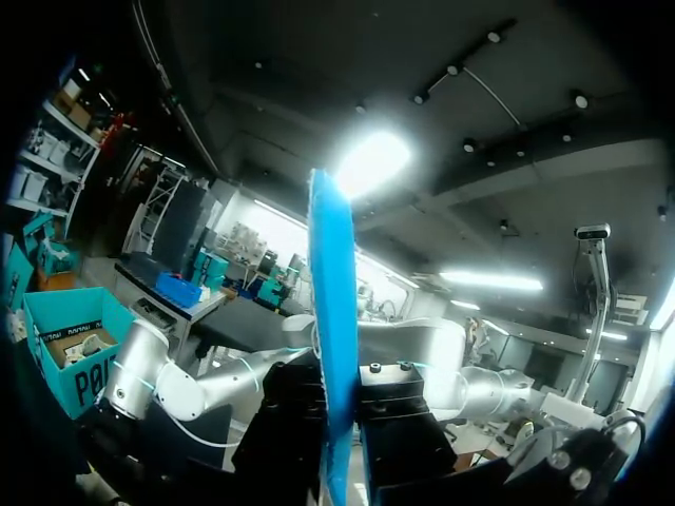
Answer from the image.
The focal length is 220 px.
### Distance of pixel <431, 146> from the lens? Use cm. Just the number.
213.8

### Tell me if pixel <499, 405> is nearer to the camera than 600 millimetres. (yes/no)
yes

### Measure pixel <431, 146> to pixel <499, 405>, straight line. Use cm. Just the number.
248.9

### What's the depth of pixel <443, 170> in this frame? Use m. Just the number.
2.402

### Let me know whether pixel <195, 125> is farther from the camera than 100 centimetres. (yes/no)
yes

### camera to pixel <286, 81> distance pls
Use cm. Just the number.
196.2

